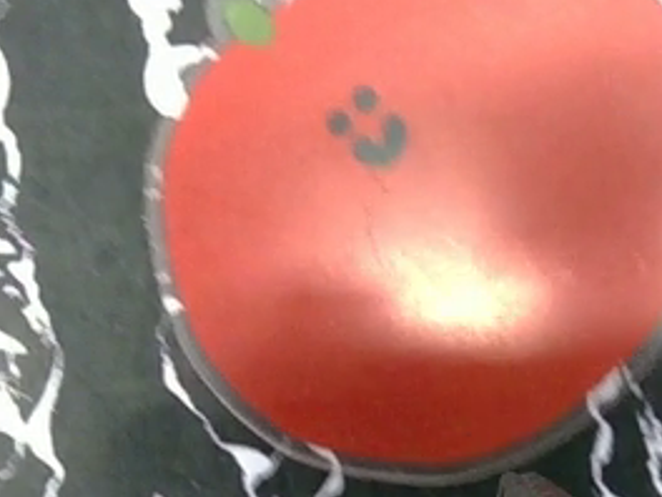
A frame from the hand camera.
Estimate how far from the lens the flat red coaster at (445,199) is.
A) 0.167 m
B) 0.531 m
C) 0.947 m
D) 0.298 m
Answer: A
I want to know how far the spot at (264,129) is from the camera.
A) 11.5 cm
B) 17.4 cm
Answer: B
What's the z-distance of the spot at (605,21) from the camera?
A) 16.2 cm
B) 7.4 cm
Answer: A
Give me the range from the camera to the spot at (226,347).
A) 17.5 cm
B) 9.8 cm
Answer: A
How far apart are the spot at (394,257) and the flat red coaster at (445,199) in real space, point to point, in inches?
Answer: 0.5 in
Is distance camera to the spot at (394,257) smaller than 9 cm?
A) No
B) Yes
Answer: A
